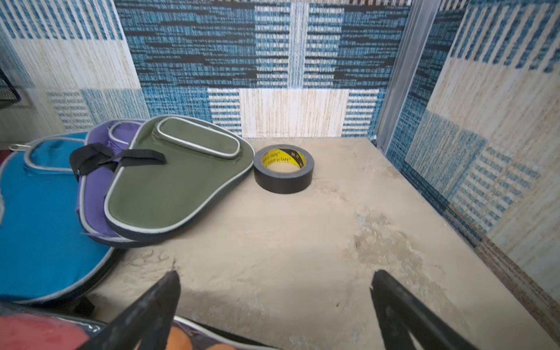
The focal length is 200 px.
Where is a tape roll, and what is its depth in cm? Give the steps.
Location: (278, 183)
Edge pixels: (254, 169), (313, 169)
Apparent span = 313 - 254 = 59 px
Actual span ≈ 9.7 cm
Depth = focal length × actual span / apparent span = 200 × 9.7 / 59 = 32.9 cm
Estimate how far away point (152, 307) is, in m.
0.074
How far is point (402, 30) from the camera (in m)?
0.396
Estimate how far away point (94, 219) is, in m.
0.203
